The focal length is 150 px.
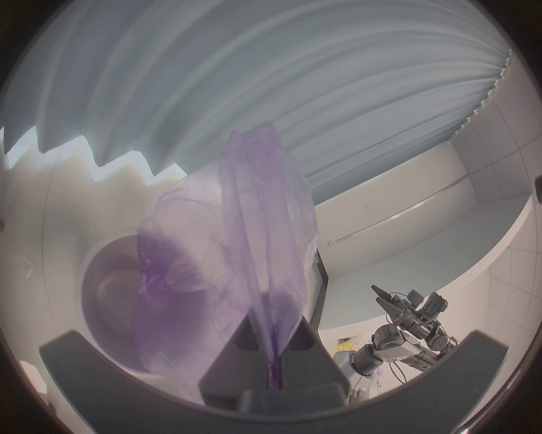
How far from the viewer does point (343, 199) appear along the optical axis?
1.859 m

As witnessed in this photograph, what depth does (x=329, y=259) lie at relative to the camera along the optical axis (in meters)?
1.945

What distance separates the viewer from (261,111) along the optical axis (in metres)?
0.429

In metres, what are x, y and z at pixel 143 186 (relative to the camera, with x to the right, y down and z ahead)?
(-0.459, -0.113, 0.415)

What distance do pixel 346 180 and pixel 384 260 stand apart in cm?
122.9

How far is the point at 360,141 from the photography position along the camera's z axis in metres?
0.761

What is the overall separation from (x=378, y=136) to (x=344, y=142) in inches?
11.32

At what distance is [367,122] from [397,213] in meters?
1.568

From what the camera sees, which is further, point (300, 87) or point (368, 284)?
point (368, 284)

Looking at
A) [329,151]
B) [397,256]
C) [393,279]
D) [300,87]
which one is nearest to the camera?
[300,87]

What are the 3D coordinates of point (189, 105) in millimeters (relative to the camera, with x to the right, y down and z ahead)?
(-232, -318, 316)

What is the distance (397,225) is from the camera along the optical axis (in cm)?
155.9

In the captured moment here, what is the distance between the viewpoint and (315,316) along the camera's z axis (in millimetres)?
1125

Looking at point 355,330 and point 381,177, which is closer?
point 355,330

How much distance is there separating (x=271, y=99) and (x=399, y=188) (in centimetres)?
204.0

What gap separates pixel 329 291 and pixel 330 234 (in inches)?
29.83

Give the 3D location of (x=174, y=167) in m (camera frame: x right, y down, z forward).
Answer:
(-0.439, -0.227, 0.571)

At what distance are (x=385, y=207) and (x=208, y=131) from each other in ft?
6.921

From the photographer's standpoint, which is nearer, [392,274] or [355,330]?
[355,330]

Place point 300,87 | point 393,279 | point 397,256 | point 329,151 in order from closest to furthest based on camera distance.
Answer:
point 300,87 → point 329,151 → point 393,279 → point 397,256

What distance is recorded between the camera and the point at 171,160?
439 millimetres

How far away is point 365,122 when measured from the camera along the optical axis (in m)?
0.604

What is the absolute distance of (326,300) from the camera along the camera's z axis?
4.469ft
